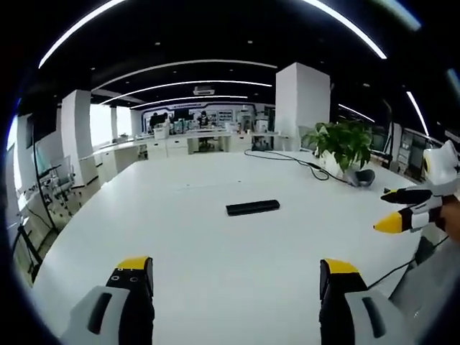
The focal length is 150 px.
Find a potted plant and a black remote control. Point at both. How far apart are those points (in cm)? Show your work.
Potted plant: at (346, 143), depth ≈ 54.6 cm
Black remote control: at (252, 208), depth ≈ 41.2 cm
Gap across the image ≈ 51.9 cm
Depth gap = 54.6 - 41.2 = 13.4 cm
Distance = √(gap across the image² + depth gap²) = √(51.9² + 13.4²) = 53.6 cm
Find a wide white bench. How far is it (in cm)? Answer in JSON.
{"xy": [215, 245], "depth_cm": 29.4}
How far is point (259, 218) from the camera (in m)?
0.39
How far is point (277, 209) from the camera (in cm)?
42.3
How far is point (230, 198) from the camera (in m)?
0.48
